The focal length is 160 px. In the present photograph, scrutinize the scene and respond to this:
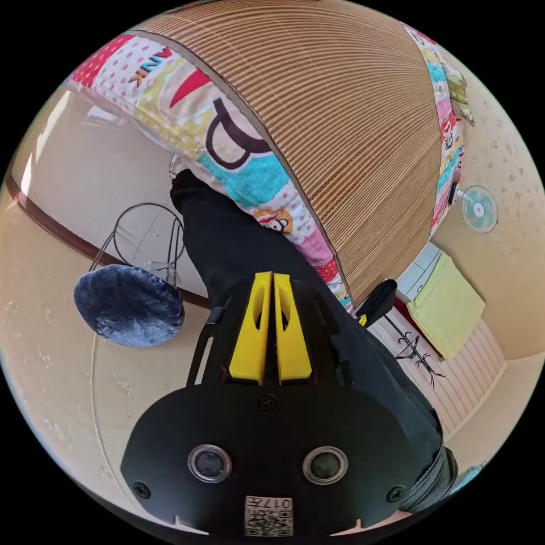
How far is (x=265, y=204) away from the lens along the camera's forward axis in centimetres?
28.9

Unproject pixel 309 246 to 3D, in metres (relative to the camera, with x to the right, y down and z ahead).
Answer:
(0.093, -0.088, 0.422)

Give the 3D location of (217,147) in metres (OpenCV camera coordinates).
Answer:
(-0.090, -0.206, 0.188)

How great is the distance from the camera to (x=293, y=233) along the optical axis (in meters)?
0.366

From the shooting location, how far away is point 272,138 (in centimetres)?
20.7

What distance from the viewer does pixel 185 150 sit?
194mm

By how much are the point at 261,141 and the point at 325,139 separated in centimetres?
13.7

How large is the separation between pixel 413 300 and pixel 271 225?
2.281m

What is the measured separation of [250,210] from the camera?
29.8 centimetres

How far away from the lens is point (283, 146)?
22.3 cm

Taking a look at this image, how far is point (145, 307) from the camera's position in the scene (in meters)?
0.435

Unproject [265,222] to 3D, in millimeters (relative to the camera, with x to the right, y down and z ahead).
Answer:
(-20, -117, 318)

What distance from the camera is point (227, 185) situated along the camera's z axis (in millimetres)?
258

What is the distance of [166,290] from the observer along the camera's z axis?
458 mm
